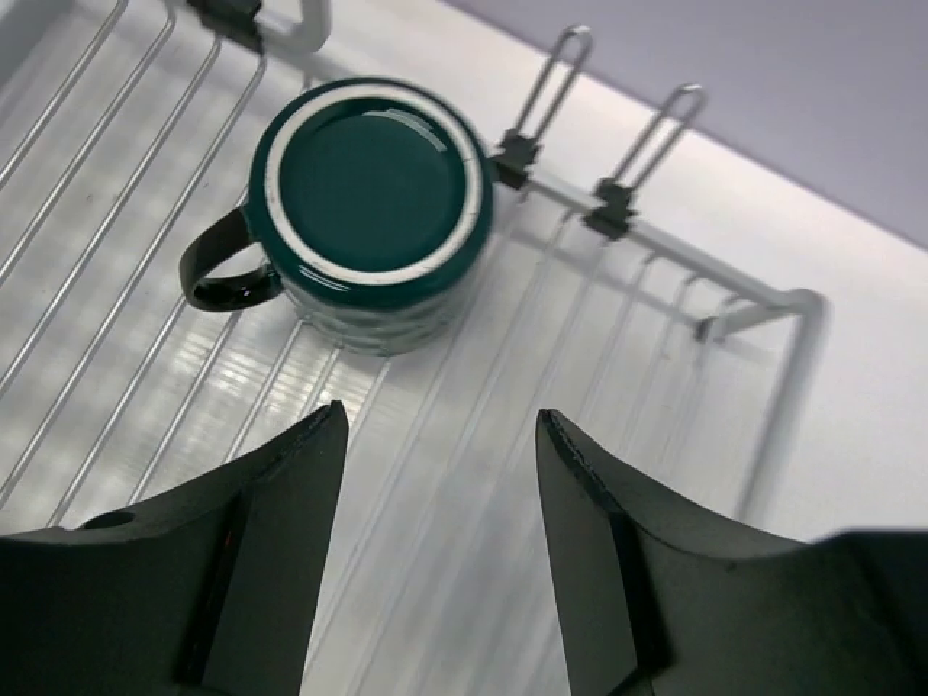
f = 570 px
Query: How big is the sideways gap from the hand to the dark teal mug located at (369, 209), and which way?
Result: left by 2.5 cm
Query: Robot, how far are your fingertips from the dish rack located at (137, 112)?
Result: 27.3 cm
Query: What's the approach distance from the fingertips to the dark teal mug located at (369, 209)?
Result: 6.9 cm
